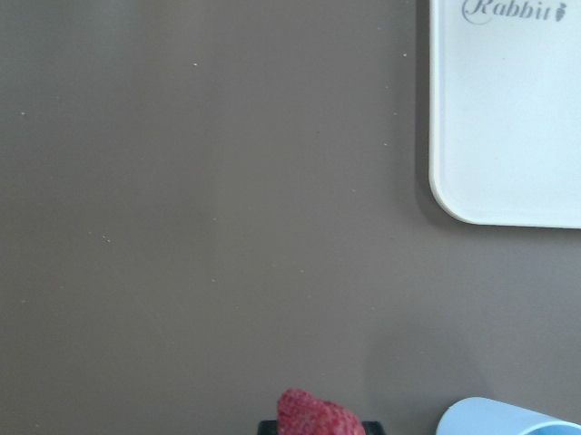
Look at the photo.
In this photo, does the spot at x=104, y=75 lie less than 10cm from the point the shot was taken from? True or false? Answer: false
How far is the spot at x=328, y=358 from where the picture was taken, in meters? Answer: About 0.285m from the camera.
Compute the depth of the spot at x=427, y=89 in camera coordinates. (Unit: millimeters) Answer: I'd say 315mm.
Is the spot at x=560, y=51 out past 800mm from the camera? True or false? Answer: false
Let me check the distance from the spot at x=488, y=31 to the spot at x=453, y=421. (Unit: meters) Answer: The distance is about 0.285m.
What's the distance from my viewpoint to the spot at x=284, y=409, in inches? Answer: I'd say 5.6in.
